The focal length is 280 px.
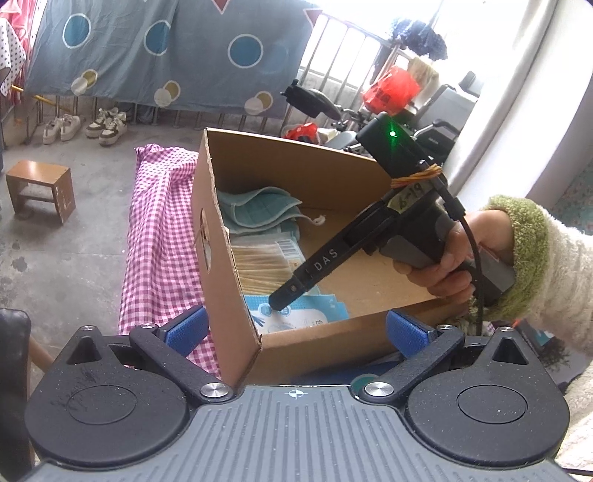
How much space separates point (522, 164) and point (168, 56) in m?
1.730

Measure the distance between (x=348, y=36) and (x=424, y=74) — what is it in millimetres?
671

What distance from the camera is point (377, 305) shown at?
1.087 ft

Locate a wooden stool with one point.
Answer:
[40,172]

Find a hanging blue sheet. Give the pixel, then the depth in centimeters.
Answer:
(159,52), 108.7 centimeters

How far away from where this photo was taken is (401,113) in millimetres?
1400

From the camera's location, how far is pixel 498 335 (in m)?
0.072

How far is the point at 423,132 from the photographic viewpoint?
111.5 cm

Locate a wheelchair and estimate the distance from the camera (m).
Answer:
(437, 122), 1.083 m

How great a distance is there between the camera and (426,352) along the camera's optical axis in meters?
0.071

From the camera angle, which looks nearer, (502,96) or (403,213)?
(403,213)

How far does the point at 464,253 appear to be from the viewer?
0.187 metres

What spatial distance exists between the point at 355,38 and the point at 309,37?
32.4 cm

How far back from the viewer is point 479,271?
18.4 centimetres

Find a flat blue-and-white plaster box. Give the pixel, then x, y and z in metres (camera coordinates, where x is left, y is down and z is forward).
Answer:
(296, 319), at (0.001, 0.070, 0.253)

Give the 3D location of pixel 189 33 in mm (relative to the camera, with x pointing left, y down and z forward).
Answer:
(569, -1110, 1078)

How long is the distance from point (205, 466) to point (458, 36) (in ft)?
7.954

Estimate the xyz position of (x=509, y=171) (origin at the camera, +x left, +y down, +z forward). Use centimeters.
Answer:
(-81.1, -27.9, 81.1)

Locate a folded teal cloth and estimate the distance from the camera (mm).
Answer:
(259, 213), 352 mm

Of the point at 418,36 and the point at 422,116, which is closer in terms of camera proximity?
the point at 418,36

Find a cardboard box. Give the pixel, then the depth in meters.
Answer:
[326,341], 0.160 meters

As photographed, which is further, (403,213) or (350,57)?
(350,57)

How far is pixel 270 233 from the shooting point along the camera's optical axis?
0.344m
